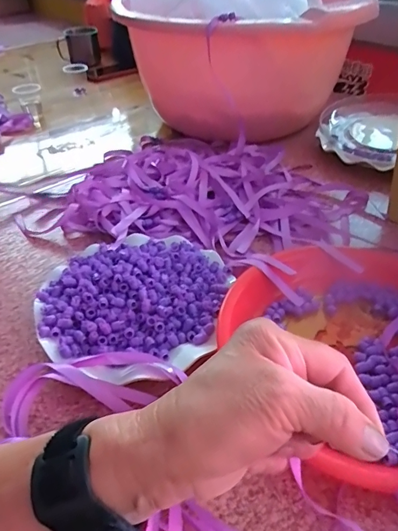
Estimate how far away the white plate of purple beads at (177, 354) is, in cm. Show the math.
Endpoints: (40, 286), (231, 285)
Real size ≈ 17.7 cm
Apparent size = √((231 − 40)² + (286 − 285)²) = 191 px
Focal length ≈ 420 px
Depth = focal length × real size ÷ apparent size = 420 × 17.7 ÷ 191 = 38.9 cm
